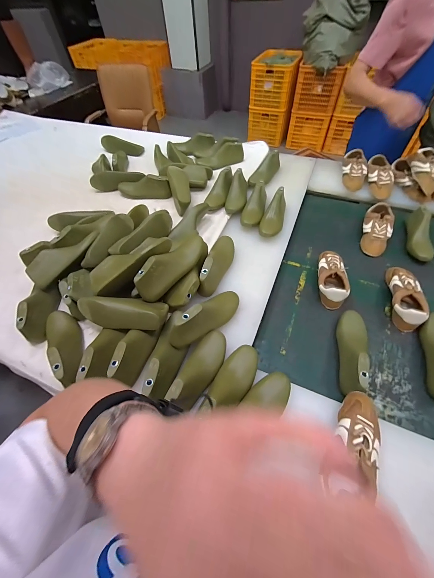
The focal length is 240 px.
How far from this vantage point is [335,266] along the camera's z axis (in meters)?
0.74

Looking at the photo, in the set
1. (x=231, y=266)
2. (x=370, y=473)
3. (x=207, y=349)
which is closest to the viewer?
(x=370, y=473)

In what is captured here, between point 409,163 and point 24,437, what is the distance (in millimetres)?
1362

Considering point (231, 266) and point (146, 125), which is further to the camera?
point (146, 125)

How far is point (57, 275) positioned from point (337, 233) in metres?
0.98

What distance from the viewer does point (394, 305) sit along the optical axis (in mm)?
665

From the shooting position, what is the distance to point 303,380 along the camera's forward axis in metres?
0.60

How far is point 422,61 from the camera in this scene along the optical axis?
949 millimetres

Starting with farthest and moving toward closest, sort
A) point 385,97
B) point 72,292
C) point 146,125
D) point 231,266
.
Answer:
point 146,125 → point 385,97 → point 231,266 → point 72,292

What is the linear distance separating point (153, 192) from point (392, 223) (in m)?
0.94

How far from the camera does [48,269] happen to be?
27.88 inches

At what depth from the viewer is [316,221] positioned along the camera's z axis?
947mm

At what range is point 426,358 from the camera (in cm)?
60.1

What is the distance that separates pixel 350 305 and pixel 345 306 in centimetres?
2.8

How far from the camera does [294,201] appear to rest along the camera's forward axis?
0.95 metres

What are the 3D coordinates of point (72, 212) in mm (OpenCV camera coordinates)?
(-550, -291, 897)

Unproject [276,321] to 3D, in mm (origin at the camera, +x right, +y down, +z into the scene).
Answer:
(178, 97, 704)

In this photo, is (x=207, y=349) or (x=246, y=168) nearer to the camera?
(x=207, y=349)

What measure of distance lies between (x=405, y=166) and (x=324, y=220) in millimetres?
403

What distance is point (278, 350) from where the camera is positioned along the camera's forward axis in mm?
657

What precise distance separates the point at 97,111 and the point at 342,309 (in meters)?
2.56

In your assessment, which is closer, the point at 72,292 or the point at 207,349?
the point at 207,349

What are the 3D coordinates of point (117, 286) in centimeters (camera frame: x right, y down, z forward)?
(-25.7, -0.7, 60.7)
